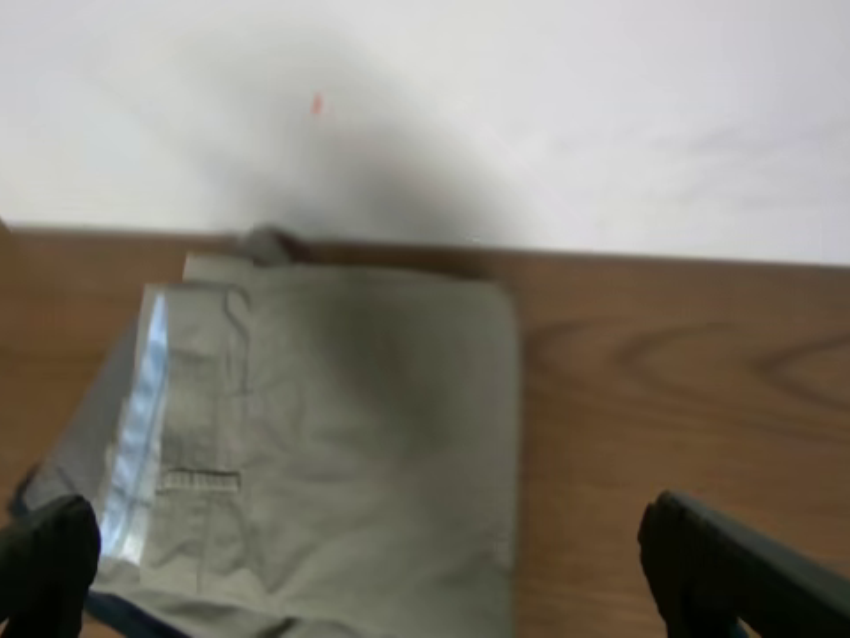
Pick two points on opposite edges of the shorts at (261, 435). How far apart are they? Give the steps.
Physical size ≈ 32.3 cm
Edges: (61, 435), (519, 435)
Size in the image = 519 - 61 = 458 px
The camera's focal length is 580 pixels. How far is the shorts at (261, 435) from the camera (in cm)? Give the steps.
Distance = focal length × physical size / size in the image = 580 × 32.3 / 458 = 40.9 cm
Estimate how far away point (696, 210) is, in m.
0.46
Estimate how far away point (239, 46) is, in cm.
37.1
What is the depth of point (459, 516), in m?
0.35
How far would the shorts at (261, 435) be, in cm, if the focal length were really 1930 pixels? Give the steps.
Distance = focal length × physical size / size in the image = 1930 × 32.3 / 458 = 136.1 cm
